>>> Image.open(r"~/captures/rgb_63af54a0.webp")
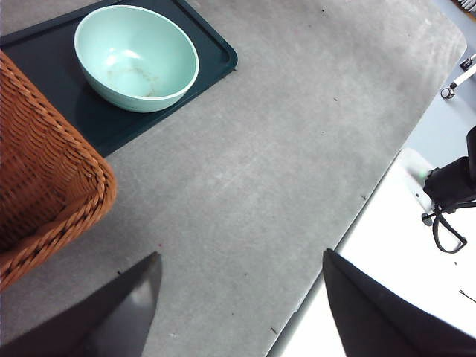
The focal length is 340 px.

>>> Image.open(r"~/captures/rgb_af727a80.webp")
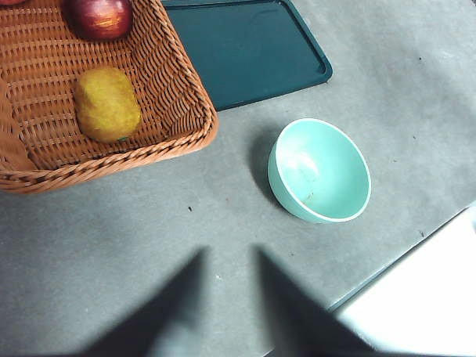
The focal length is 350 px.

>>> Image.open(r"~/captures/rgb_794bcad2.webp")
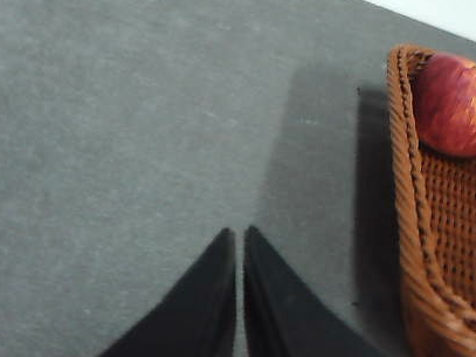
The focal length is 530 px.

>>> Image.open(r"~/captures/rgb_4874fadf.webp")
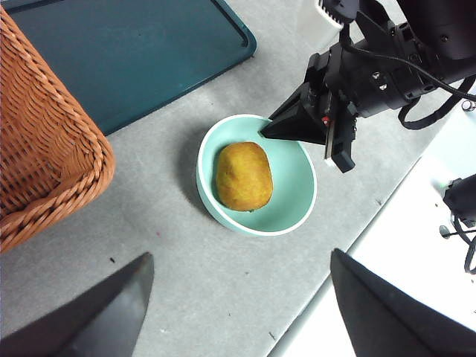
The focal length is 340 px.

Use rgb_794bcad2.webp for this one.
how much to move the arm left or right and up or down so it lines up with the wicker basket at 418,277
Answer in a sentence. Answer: Before approaching the wicker basket at 418,277, the arm must first move 71 millimetres to the right and 66 millimetres down.
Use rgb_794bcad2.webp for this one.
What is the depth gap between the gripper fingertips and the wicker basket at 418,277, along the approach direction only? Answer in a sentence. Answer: The remaining forward travel before the fingers are even with the wicker basket at 418,277 is 74 millimetres.
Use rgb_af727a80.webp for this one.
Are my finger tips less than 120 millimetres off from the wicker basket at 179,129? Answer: Nope.
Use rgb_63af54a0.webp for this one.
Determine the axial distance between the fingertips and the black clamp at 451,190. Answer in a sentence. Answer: For the fingertips to be even with the black clamp at 451,190, the arm must advance 329 millimetres.
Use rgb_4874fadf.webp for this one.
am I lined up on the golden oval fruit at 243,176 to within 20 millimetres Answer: Nope.
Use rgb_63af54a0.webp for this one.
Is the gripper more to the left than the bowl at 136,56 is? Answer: Nope.
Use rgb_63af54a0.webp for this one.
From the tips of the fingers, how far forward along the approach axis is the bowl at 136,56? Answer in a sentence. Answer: Along where the gripper points, the separation between its tips and the bowl at 136,56 is 317 millimetres.
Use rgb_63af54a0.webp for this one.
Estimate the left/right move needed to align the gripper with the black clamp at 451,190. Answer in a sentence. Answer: Taken left-right from the claw, the black clamp at 451,190 is located 285 millimetres to the right.
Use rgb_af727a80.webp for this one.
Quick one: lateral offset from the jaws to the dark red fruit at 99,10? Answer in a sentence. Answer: The sideways correction needed to align the end effector with the dark red fruit at 99,10 is 126 millimetres to the left.
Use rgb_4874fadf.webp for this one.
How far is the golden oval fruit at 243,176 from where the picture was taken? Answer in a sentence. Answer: Looking through the camera, the golden oval fruit at 243,176 is about 312 millimetres away.
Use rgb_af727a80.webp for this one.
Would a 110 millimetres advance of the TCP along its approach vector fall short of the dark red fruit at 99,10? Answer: Yep.
